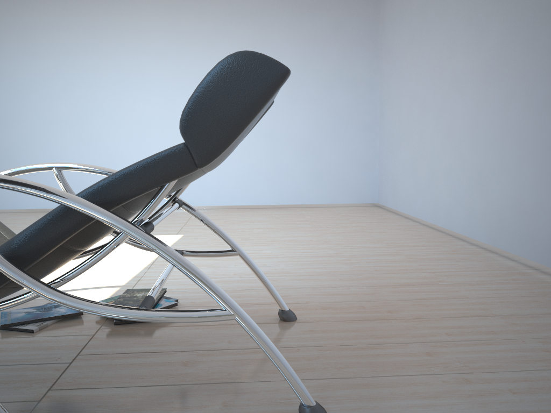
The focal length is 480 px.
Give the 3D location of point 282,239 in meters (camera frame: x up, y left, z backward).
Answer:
(-0.27, -0.05, -3.89)

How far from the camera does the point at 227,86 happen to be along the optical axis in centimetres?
116

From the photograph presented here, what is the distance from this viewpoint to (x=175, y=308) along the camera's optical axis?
7.13 ft

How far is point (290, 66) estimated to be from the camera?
590 centimetres

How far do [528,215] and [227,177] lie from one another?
3797 millimetres

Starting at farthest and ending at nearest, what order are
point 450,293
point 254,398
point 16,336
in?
point 450,293, point 16,336, point 254,398

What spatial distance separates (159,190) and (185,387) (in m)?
0.62

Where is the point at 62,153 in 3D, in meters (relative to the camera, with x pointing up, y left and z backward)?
(0.65, 2.60, -5.84)

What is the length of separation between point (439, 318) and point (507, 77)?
1874 millimetres

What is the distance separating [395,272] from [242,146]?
3.57m

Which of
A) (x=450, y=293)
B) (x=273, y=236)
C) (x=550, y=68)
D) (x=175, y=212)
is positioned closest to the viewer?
(x=450, y=293)

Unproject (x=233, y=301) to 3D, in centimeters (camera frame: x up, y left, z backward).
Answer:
(-24, 11, -121)

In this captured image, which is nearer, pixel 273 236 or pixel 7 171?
pixel 7 171

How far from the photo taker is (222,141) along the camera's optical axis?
1180 mm

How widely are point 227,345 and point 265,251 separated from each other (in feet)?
5.44

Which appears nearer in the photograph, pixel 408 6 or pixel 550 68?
pixel 550 68

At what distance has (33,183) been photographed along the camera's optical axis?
1.14 metres

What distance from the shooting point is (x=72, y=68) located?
226 inches

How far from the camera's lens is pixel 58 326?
1956 millimetres

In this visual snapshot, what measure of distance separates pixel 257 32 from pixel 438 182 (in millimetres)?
3009

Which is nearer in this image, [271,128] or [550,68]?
[550,68]

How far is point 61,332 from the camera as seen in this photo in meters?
1.90

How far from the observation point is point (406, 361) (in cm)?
160
